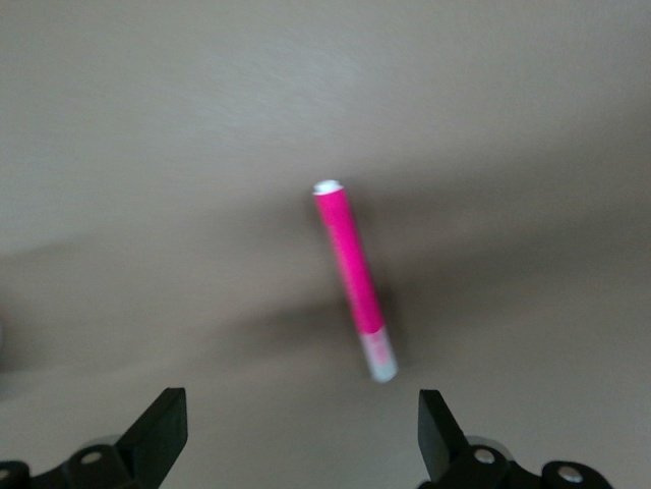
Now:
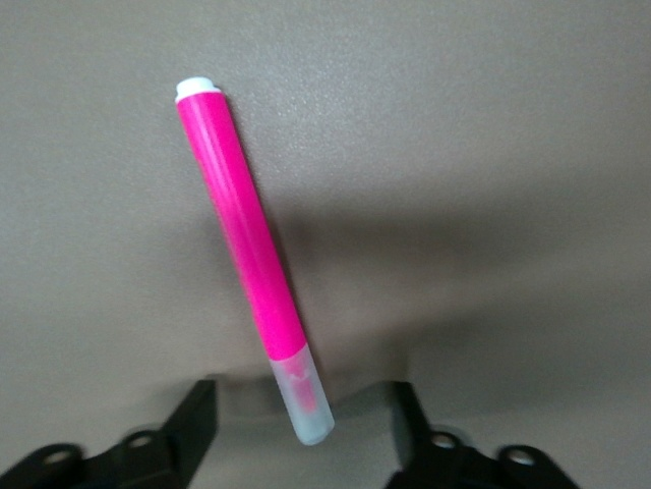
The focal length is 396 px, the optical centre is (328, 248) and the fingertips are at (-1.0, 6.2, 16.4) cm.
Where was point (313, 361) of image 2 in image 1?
[388, 334]
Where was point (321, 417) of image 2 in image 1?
[390, 367]
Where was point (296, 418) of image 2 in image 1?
[374, 366]
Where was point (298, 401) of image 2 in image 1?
[376, 357]
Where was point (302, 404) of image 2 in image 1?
[378, 359]
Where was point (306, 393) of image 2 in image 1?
[381, 353]
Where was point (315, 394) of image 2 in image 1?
[387, 354]
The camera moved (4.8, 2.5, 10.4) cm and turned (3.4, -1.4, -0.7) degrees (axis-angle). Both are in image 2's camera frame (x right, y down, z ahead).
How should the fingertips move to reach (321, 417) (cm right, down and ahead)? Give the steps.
In image 1: (390, 367)
Lens distortion: small
Without the rotation = (390, 367) rotated by (-3.4, 1.4, 0.7) degrees = (400, 395)
Shift in x = 400 - 321 = 79 px
Pixels from centre = 400 - 328 = 72 px
Depth = (focal length * move right - pixels from centre * move ahead) / shift = (396 * 4.8 - 72 * 10.4) / 79 = (1900.8 - 748.8) / 79 = 1152 / 79 = 14.6 cm
Right of the camera = (x - centre x) * depth / focal length = (321 - 328) * 14.6 / 396 = -0.3 cm
Down from the camera = (y - centre y) * depth / focal length = (417 - 248) * 14.6 / 396 = 6.2 cm
Offset = (right, down, depth) - fingertips = (-0.3, 6.2, 14.6) - (-1.0, 6.2, 16.4) = (0.7, 0.0, -1.8) cm
Between the fingers? yes
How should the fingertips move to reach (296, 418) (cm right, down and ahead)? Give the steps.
In image 1: (374, 366)
Lens distortion: small
Without the rotation = (374, 366) rotated by (-3.4, 1.4, 0.7) degrees = (383, 393)
Shift in x = 383 - 296 = 87 px
Pixels from centre = 383 - 328 = 55 px
Depth = (focal length * move right - pixels from centre * move ahead) / shift = (396 * 4.8 - 55 * 10.4) / 87 = (1900.8 - 572) / 87 = 1328.8 / 87 = 15.3 cm
Right of the camera = (x - centre x) * depth / focal length = (296 - 328) * 15.3 / 396 = -1.2 cm
Down from the camera = (y - centre y) * depth / focal length = (418 - 248) * 15.3 / 396 = 6.6 cm
Offset = (right, down, depth) - fingertips = (-1.2, 6.6, 15.3) - (-1.0, 6.2, 16.4) = (-0.2, 0.4, -1.1) cm
Between the fingers? yes
